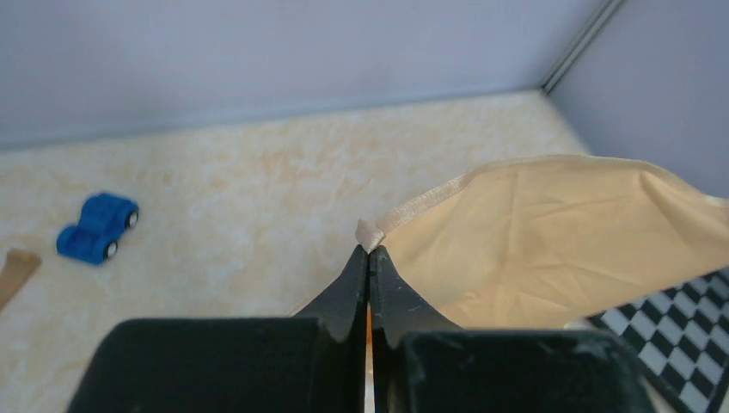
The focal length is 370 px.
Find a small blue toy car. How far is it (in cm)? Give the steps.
Location: (87, 243)
Edges: (76, 258), (120, 197)
Size in the image = √((120 - 76)² + (258 - 197)²) = 75 px
Actual size ≈ 9.1 cm
Distance = focal length · actual size / size in the image = 370 · 9.1 / 75 = 44.9 cm
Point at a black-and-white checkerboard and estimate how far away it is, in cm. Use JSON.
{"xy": [671, 324], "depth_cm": 60.3}
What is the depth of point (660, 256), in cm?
32.9
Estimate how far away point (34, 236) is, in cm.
47.3
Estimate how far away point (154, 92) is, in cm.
56.5
